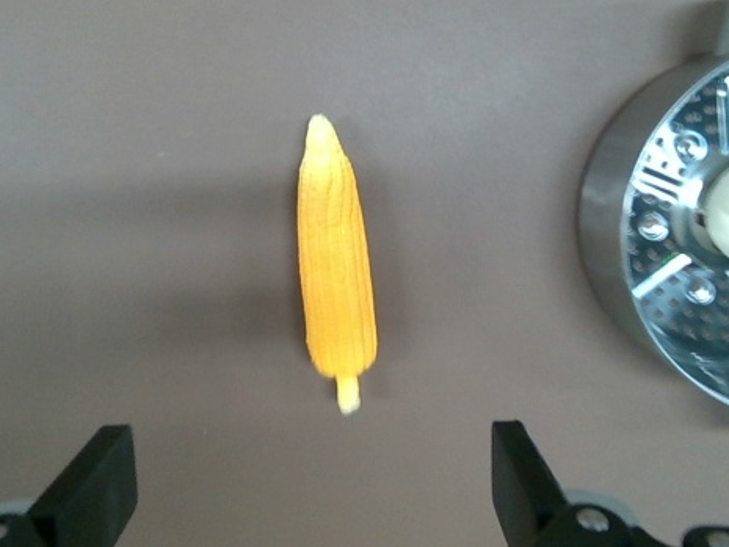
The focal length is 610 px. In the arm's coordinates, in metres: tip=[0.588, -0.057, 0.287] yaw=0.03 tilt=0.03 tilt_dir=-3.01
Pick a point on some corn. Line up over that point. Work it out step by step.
Corn: pixel (336, 275)
Going straight down, the gripper lands at: (346, 257)
Gap right in the picture ≈ -0.007 m
Gap up in the picture ≈ -0.012 m
Picture right, in the arm's axes = (cos(yaw), sin(yaw)) = (cos(0.03), sin(0.03)) = (1.000, 0.030)
Picture up, in the arm's axes = (-sin(yaw), cos(yaw)) = (-0.030, 1.000)
Move = gap right * picture right + gap up * picture up = -0.007 * (1.000, 0.030) + (-0.012) * (-0.030, 1.000) = (-0.007, -0.012) m
New position = tip + move = (0.588, -0.057) + (-0.007, -0.012) = (0.581, -0.069) m
Distance to move = sqrt((-0.007)^2 + (-0.012)^2) = 0.014 m
Lined up to begin with (within 0.02 m)? 0.014 < 0.02, so yes
